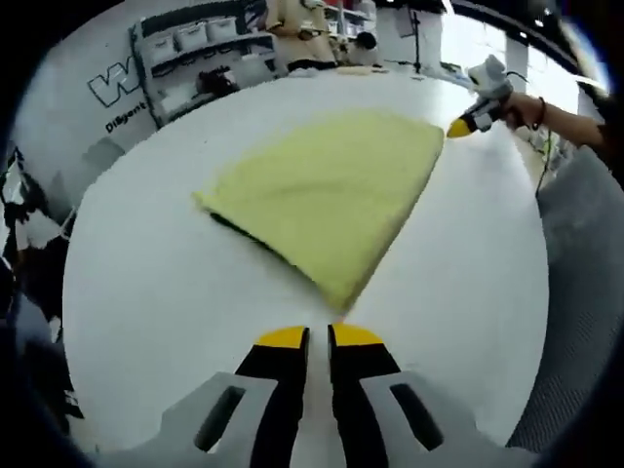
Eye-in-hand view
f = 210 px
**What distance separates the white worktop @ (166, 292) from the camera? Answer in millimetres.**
146 millimetres

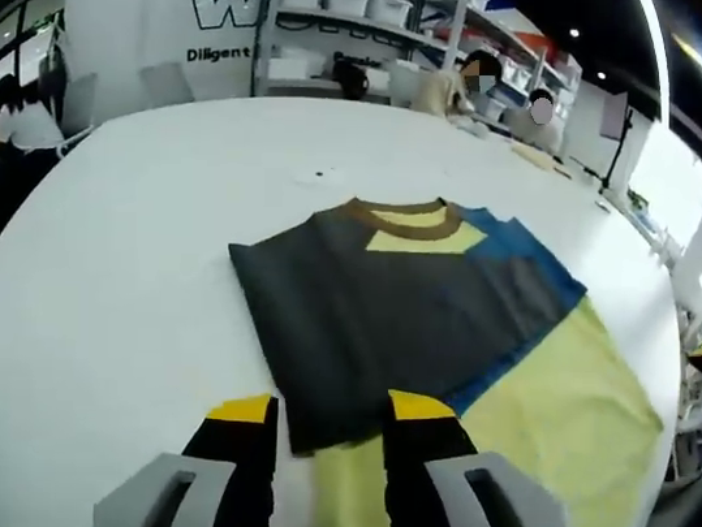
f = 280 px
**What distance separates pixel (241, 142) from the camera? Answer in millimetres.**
373 millimetres

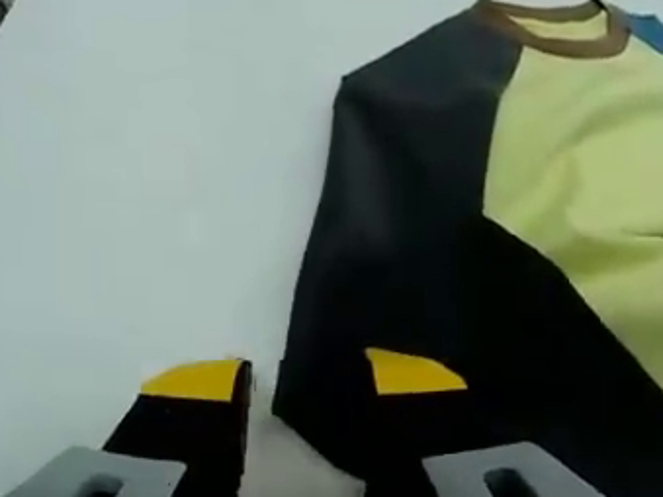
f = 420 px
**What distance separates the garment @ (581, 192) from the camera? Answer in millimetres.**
161 millimetres

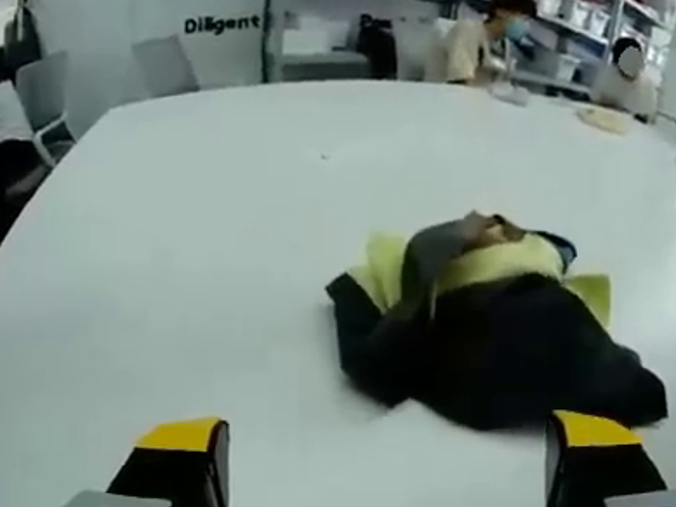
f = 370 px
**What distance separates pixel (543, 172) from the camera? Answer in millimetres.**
537 millimetres

